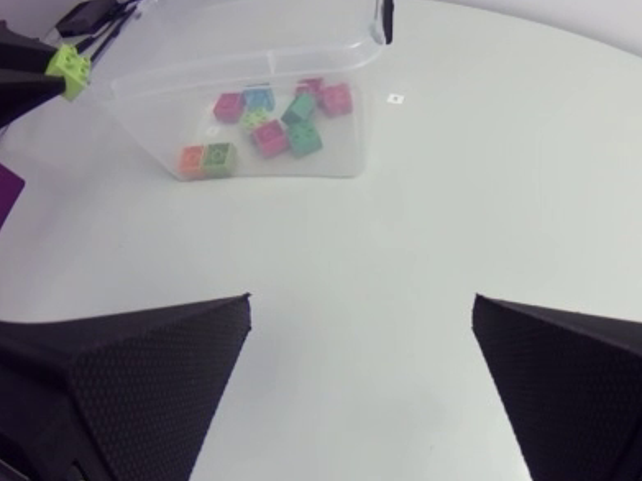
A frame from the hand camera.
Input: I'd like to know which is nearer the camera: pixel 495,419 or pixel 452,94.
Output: Pixel 495,419 is nearer the lens.
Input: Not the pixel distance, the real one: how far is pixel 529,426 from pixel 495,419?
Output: That's roughly 22.8 centimetres.
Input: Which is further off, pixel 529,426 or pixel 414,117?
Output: pixel 414,117
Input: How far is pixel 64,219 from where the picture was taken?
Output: It's 45.3 centimetres away.
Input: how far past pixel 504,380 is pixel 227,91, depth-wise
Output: 18.2 centimetres behind.
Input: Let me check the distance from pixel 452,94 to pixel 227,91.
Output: They're about 27.8 centimetres apart.
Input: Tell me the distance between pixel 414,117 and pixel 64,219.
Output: roughly 49.9 centimetres
